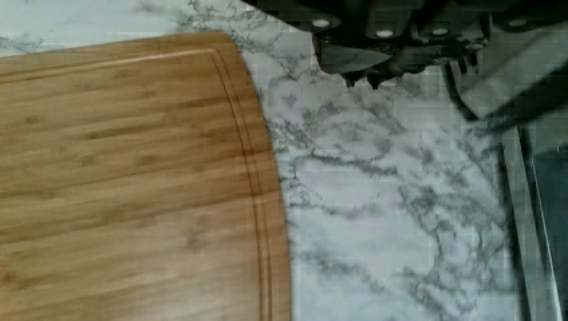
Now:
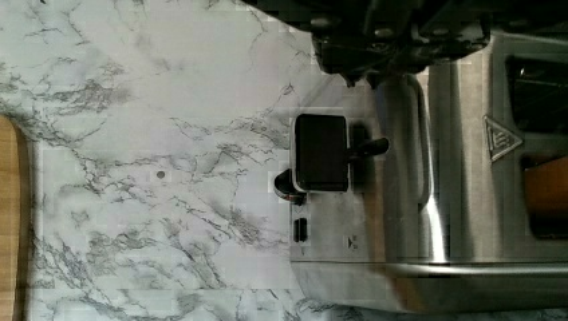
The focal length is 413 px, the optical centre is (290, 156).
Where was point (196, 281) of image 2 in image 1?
[385, 130]
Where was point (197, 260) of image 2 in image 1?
[381, 115]
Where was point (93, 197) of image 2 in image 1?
[294, 83]
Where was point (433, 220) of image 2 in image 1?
out of view
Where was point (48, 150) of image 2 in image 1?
[252, 56]
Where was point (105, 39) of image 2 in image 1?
out of view
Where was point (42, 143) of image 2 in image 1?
[245, 53]
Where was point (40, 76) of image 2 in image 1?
[226, 4]
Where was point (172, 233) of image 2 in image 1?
[356, 99]
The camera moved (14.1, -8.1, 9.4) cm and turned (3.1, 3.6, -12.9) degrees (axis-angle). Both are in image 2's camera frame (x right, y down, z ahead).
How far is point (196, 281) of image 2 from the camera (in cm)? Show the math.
In image 1: (385, 130)
Lens distortion: small
With the camera's turn undone = (385, 130) rotated by (-3.1, -3.6, 12.9) degrees = (359, 171)
Disparity in x = 359 - 196 = 163 px
Pixels from centre = 359 - 290 = 69 px
Depth = (focal length * move right - pixels from centre * move ahead) / disparity = (413 * 14.1 - 69 * 9.4) / 163 = (5823.3 - 648.6) / 163 = 5174.7 / 163 = 31.7 cm
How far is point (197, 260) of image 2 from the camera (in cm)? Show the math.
In image 1: (381, 115)
Lens distortion: small
With the camera's turn undone = (381, 115) rotated by (-3.1, -3.6, 12.9) degrees = (358, 156)
Disparity in x = 358 - 197 = 161 px
Pixels from centre = 358 - 290 = 68 px
Depth = (focal length * move right - pixels from centre * move ahead) / disparity = (413 * 14.1 - 68 * 9.4) / 161 = (5823.3 - 639.2) / 161 = 5184.1 / 161 = 32.2 cm
